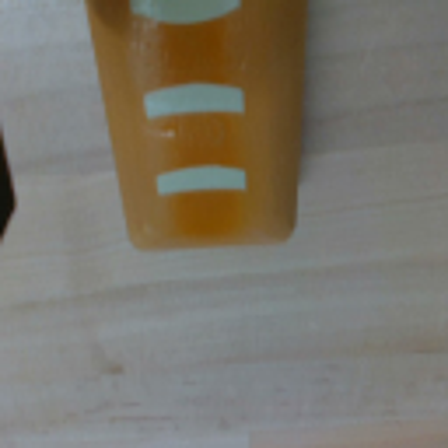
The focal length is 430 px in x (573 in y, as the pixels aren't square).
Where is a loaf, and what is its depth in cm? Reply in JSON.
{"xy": [211, 124], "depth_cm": 9.1}
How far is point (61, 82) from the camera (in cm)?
11.5
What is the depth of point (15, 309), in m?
0.158
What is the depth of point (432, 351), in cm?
17.1
